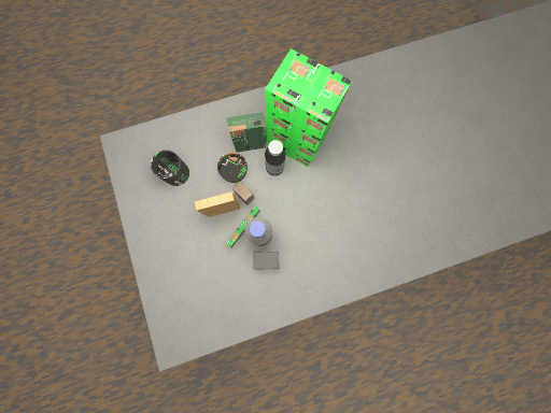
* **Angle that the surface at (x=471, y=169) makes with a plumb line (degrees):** 90°
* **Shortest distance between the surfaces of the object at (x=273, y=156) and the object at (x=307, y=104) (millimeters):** 19 mm
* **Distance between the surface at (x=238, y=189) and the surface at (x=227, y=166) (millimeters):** 97 mm
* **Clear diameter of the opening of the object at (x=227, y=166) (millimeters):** 70 mm
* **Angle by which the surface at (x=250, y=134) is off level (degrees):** 90°
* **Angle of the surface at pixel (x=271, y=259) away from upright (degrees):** 90°
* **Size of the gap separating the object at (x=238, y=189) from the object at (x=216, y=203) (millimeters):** 9 mm
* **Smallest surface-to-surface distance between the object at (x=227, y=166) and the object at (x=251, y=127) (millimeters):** 9 mm
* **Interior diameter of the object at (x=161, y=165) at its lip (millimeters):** 63 mm
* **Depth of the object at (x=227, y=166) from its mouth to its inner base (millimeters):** 19 mm
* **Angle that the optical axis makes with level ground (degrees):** 81°
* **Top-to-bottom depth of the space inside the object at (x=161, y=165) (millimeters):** 75 mm
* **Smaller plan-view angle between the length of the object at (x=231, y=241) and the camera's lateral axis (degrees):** 53°
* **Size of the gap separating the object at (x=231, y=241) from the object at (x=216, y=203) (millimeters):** 29 mm
